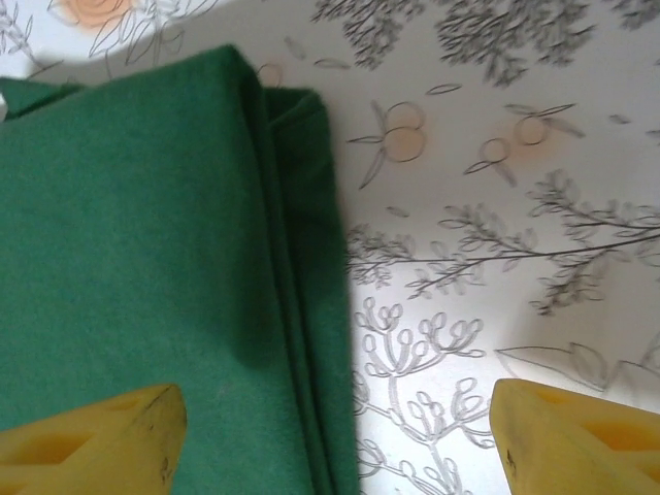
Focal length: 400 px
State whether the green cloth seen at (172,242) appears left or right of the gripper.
That's left.
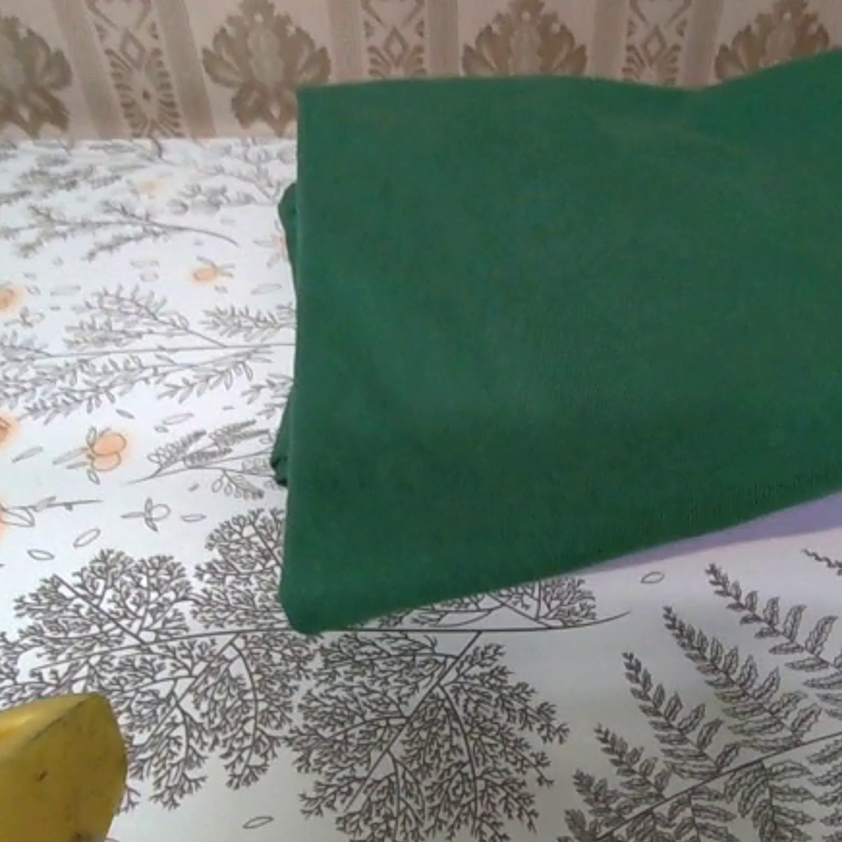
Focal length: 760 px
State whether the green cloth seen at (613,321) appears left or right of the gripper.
That's right.
